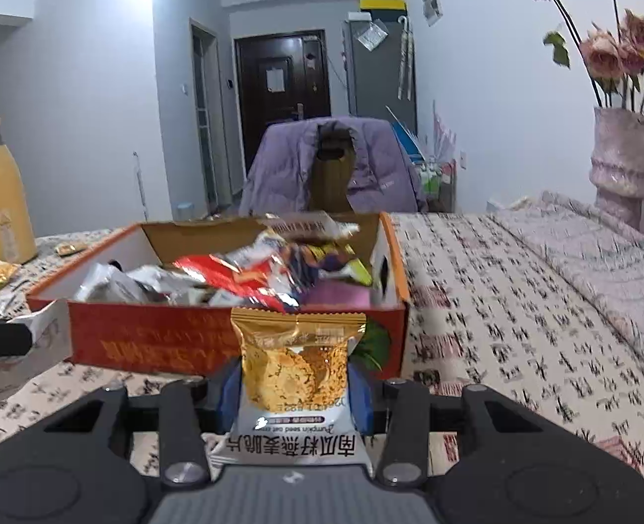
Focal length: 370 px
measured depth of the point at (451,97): 187 cm
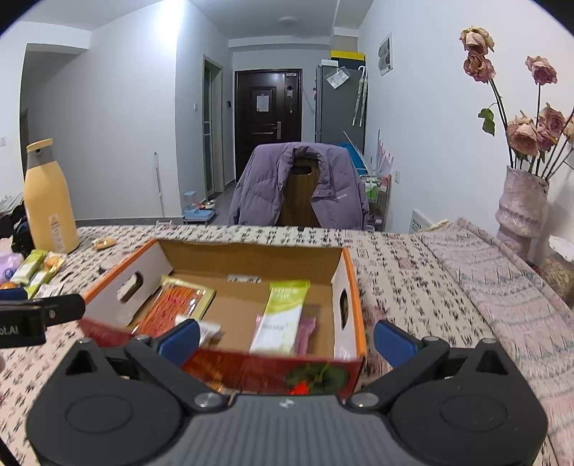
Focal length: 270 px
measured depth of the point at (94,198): 265 cm
